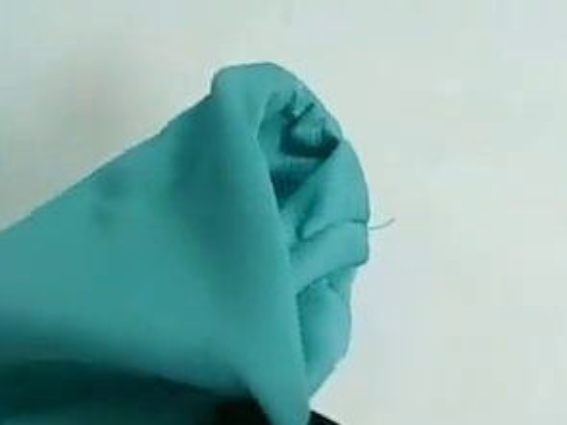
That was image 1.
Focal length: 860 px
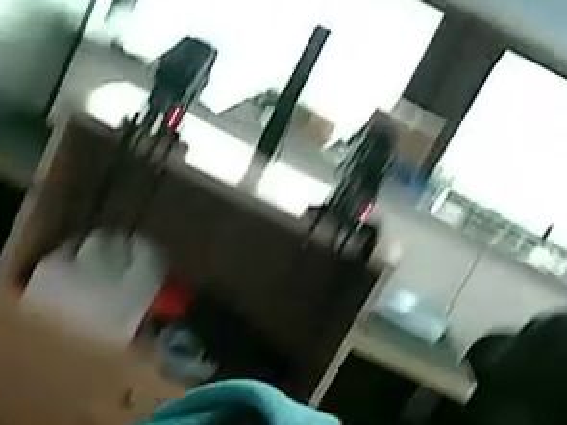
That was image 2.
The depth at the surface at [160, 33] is 253 cm.
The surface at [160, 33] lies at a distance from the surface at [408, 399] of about 124 cm.
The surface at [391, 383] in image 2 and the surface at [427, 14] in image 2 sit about 102 cm from each other.
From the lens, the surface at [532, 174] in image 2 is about 248 cm away.
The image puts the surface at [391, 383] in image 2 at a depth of 213 cm.
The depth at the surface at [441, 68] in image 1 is 29 cm.
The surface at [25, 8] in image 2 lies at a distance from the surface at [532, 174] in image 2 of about 141 cm.
